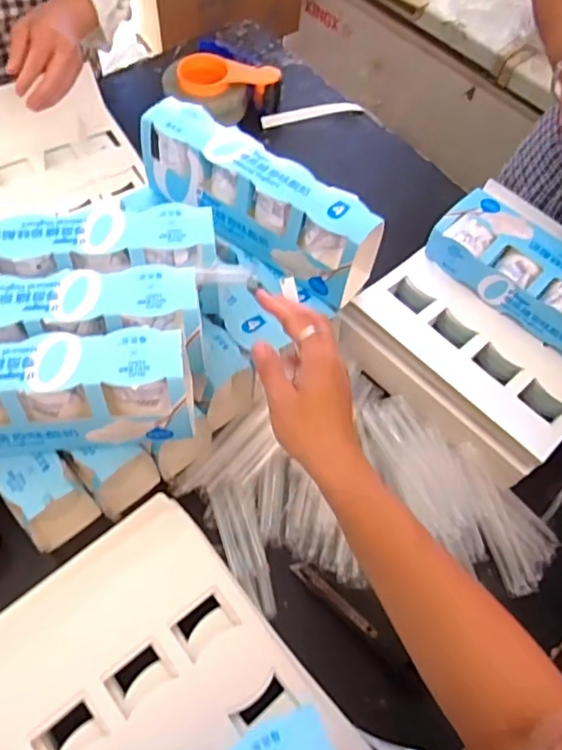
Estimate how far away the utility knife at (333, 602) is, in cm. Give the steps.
Edges: (295, 562), (376, 637)
Physical size across the line of sight ≈ 10.8 cm
Size in the image = sqrt((376 - 295)^2 + (637 - 562)^2) = 110 px
Focal length ≈ 570 px
Depth = focal length * physical size / size in the image = 570 * 10.8 / 110 = 56.0 cm
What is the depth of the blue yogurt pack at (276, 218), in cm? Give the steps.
Edges: (140, 138), (371, 273)
Physical size across the line of sight ≈ 28.6 cm
Size in the image = sqrt((371 - 140)^2 + (273 - 138)^2) = 268 px
Depth = focal length * physical size / size in the image = 570 * 28.6 / 268 = 60.8 cm
